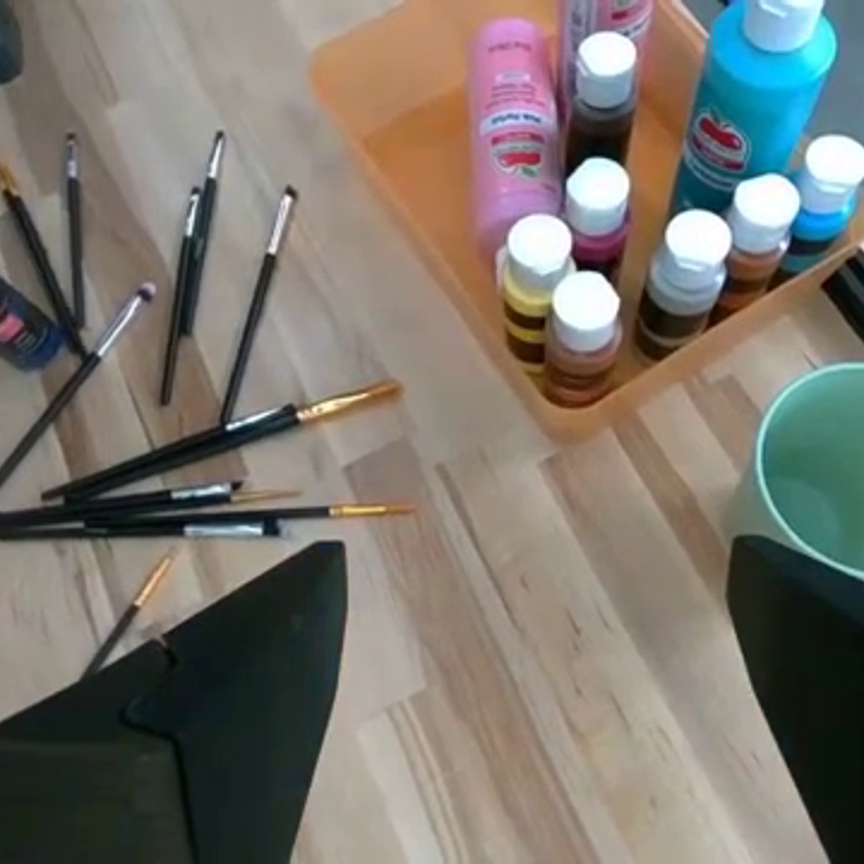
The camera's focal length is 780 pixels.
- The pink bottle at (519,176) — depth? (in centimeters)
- That's 39.9 cm.
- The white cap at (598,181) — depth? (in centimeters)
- That's 33.3 cm.
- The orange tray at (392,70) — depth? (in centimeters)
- That's 45.0 cm.
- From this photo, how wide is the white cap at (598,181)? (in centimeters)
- Approximately 2.5 cm.
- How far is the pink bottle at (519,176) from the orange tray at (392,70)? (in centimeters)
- Somewhere around 11.8 cm.
